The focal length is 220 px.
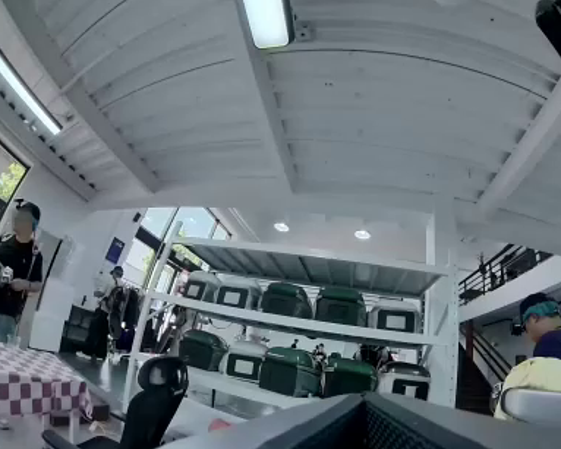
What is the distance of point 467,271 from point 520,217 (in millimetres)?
3396

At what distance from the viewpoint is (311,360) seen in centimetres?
106.2

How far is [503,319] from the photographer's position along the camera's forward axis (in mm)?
2866

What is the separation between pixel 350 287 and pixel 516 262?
4309 millimetres

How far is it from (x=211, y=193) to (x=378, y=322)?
2.258 meters

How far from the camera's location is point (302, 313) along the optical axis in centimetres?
131.3

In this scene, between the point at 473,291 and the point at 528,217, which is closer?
the point at 528,217

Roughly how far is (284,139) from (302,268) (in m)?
1.089

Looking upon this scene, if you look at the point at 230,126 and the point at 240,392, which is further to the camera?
the point at 230,126

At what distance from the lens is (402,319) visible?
41.68 inches

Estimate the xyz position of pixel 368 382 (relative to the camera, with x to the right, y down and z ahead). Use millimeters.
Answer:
(422, 834, 903)

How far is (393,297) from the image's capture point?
1523mm

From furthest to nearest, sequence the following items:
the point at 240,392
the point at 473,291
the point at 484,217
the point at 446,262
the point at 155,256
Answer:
the point at 155,256 > the point at 473,291 > the point at 484,217 > the point at 446,262 > the point at 240,392

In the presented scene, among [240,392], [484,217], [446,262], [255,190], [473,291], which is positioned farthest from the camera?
[473,291]

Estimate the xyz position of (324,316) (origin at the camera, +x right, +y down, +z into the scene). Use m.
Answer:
(0.230, 0.518, 1.158)

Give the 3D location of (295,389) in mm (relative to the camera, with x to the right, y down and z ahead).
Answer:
(24, 835, 945)

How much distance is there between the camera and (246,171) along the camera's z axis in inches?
98.17

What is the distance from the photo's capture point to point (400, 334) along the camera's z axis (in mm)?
886

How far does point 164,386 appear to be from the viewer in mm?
809

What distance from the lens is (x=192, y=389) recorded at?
2693 millimetres

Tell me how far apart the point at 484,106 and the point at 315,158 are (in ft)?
4.593

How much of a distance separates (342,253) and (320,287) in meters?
0.657

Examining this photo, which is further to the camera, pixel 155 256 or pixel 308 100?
pixel 155 256
